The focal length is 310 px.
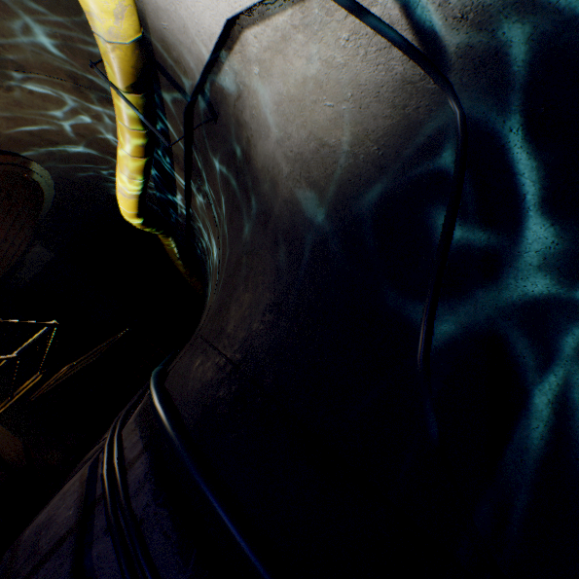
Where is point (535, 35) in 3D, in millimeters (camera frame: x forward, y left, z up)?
(1143, -902, 929)

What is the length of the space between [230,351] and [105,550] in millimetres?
1400

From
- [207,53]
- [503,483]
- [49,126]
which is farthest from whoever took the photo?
[49,126]

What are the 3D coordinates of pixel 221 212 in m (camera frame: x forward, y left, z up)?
(3.94, 0.85, 0.96)

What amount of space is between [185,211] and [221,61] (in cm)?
375

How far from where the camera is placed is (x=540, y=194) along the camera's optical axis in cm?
128

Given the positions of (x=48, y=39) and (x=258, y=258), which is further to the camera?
(x=48, y=39)

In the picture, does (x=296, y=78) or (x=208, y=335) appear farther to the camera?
(x=208, y=335)

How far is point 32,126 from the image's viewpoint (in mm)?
4971

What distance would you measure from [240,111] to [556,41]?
6.95ft

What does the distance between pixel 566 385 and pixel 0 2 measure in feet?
18.1

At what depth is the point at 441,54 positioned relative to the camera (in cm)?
137

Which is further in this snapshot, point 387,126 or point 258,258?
point 258,258

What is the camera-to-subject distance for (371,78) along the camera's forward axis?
63.9 inches

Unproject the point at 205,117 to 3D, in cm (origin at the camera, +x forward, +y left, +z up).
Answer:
(321, 85, 175)

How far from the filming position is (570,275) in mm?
1249

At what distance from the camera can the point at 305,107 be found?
6.62ft

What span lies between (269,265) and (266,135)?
3.26 ft

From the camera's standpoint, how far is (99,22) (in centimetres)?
251

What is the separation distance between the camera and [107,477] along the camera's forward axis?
225 centimetres

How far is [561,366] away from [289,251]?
1.64 meters

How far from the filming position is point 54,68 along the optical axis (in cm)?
397

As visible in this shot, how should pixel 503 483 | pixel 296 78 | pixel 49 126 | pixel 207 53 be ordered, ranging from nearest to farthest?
pixel 503 483
pixel 296 78
pixel 207 53
pixel 49 126
